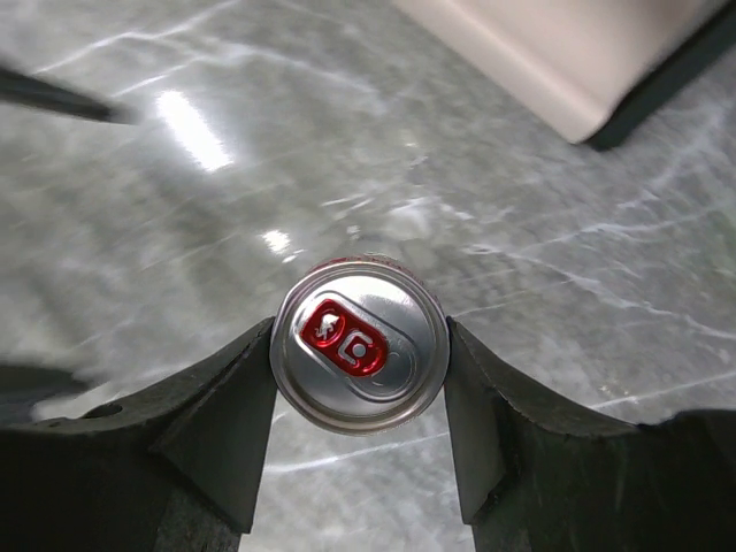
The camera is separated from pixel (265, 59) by 0.26m.
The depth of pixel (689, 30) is 0.21m.
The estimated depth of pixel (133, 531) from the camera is 0.07m.
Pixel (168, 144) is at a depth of 0.27m.
